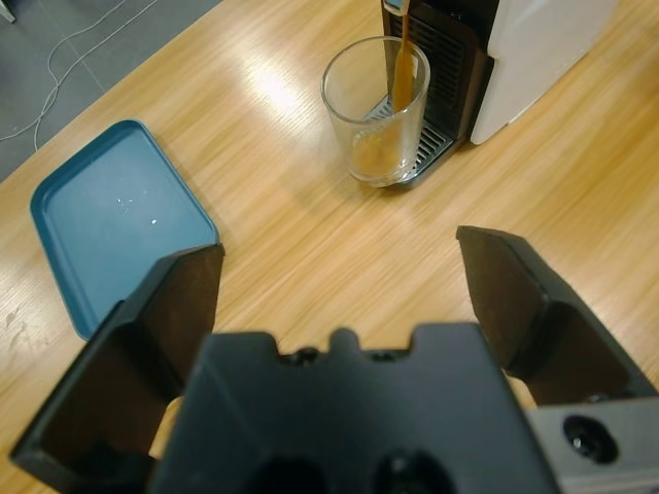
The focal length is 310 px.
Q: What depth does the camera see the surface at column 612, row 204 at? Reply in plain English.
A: That's 25.4 cm.
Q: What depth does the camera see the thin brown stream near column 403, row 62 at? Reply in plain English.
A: That's 21.0 cm.
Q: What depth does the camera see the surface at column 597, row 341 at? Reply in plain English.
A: That's 6.3 cm.
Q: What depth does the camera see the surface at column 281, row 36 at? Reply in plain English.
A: That's 37.7 cm.
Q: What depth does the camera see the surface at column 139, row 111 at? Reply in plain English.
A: That's 38.1 cm.
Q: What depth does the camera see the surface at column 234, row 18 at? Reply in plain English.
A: That's 40.2 cm.
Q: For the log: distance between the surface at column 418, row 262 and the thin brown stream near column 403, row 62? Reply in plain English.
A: It's about 15.2 cm.
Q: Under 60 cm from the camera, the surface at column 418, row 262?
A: yep
